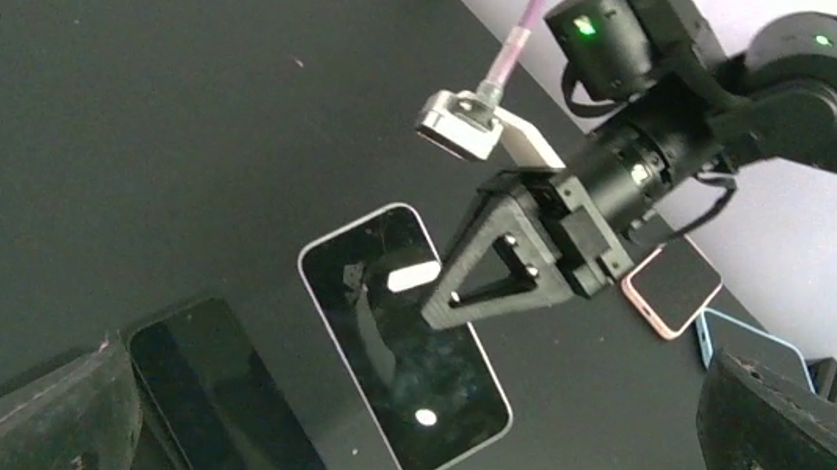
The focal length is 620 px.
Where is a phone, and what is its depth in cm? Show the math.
Pixel: (430, 389)
Opposite edges: (349, 225), (465, 456)
Apparent size = sqrt((465 - 349)^2 + (456 - 225)^2) = 258 px
Actual size ≈ 14.8 cm
Distance = focal length * actual size / apparent size = 620 * 14.8 / 258 = 35.6 cm
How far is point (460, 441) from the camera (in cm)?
34.7
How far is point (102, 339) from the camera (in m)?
0.378
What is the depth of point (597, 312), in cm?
59.6
